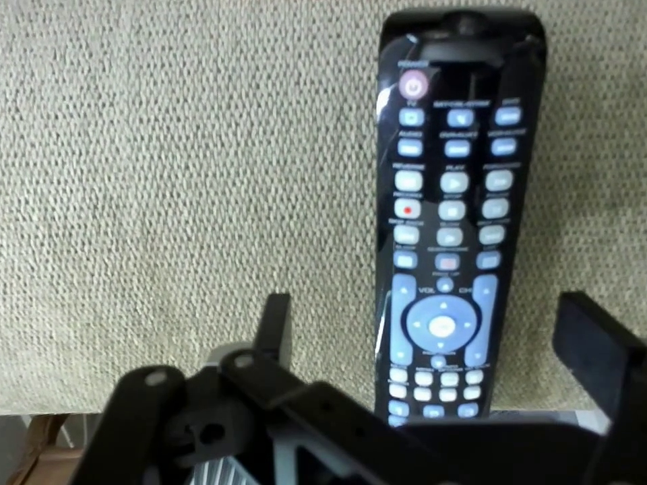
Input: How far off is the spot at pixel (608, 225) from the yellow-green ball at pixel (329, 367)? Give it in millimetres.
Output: The camera can't see the yellow-green ball from here.
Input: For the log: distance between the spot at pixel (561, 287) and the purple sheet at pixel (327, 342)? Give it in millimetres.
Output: I don't see the purple sheet anywhere in the frame.
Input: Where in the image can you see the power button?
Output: (414, 85)
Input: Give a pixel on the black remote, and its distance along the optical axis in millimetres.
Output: (447, 222), 152 millimeters
